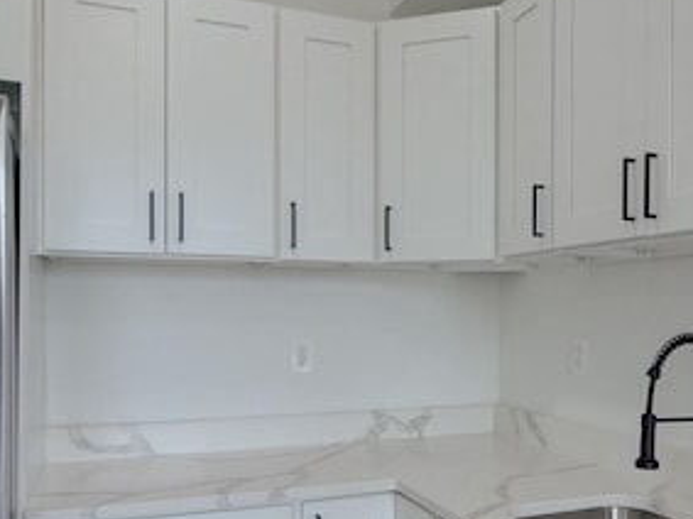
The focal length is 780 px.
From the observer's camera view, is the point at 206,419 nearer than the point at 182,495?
No

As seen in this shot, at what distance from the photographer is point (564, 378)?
2382 mm

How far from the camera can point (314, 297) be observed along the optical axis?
269 cm

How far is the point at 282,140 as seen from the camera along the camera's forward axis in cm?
238

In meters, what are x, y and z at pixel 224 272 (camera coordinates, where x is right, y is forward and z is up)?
(-0.38, 2.61, -0.05)

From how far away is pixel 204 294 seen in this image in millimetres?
2587

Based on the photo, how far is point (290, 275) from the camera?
2.67 meters

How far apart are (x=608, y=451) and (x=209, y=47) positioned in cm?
160

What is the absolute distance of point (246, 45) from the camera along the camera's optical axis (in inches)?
93.0

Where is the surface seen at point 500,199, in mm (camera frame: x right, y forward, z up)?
(447, 2201, 169)

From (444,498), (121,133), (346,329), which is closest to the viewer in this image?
(444,498)

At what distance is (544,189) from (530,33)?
431 millimetres

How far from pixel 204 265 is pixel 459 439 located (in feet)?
3.40

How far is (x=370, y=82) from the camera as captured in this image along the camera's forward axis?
2.45 meters

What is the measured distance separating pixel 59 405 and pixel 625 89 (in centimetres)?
183

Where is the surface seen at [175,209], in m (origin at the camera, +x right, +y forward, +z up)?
(-0.45, 2.26, 0.13)

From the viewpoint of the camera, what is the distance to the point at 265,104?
237 cm

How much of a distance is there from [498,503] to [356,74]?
1.36 metres

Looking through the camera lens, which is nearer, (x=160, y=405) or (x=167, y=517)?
(x=167, y=517)

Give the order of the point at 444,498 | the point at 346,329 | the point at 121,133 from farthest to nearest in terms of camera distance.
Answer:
the point at 346,329
the point at 121,133
the point at 444,498

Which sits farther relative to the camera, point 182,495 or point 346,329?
point 346,329

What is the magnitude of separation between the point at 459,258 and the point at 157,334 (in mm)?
973

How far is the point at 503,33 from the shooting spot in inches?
87.1
